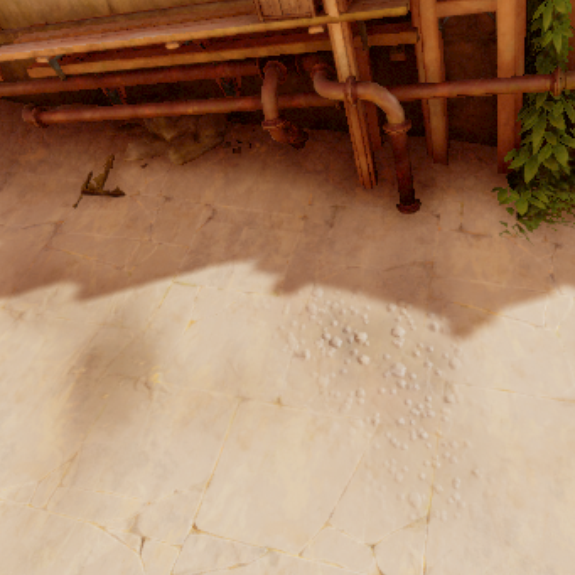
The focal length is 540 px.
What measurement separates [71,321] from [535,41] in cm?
512

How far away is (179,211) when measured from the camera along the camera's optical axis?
20.2 feet

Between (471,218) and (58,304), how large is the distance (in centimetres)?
428

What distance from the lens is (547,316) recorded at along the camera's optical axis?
4.60m

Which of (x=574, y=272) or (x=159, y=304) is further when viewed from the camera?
(x=159, y=304)

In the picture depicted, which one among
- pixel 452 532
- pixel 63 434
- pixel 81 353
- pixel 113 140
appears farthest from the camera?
pixel 113 140

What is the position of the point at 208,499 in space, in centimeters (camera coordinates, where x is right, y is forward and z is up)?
(-57, 420, -158)

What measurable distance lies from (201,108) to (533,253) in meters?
3.91

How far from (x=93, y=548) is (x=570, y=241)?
4822 mm

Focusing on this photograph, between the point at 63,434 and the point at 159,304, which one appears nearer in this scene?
the point at 63,434

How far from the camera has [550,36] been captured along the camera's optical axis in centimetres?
445

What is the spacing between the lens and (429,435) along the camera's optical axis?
4.18 m

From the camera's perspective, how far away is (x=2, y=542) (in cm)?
423

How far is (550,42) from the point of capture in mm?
4561

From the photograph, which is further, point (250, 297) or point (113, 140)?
point (113, 140)

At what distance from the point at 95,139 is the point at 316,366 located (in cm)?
429

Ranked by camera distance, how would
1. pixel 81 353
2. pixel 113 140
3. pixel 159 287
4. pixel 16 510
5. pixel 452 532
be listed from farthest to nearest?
pixel 113 140
pixel 159 287
pixel 81 353
pixel 16 510
pixel 452 532

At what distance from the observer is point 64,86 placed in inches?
270

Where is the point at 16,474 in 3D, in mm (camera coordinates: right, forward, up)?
(-2097, 4584, -1460)

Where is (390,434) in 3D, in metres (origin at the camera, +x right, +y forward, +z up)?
(0.83, 4.25, -1.16)

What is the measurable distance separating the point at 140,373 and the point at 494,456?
3.08 meters

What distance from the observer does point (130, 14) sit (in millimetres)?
5968

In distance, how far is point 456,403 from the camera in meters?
4.30
